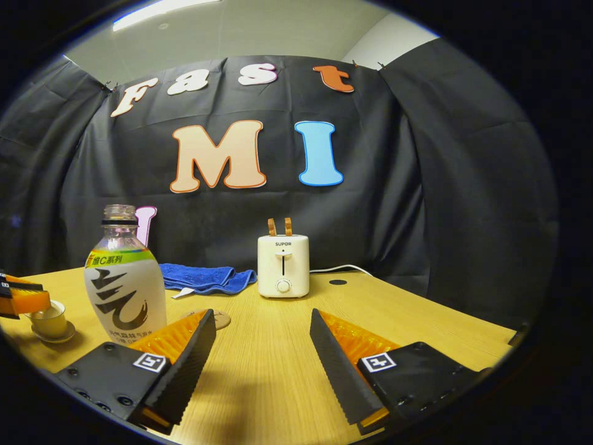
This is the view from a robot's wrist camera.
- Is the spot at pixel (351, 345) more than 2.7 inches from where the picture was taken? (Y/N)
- Y
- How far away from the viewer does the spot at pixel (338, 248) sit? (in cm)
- 71.8 centimeters
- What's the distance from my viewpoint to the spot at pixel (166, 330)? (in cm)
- 9.0 centimeters
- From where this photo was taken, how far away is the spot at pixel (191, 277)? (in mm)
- 517 millimeters
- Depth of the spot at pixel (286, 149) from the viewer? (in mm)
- 715 millimeters
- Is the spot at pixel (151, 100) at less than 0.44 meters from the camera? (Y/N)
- N
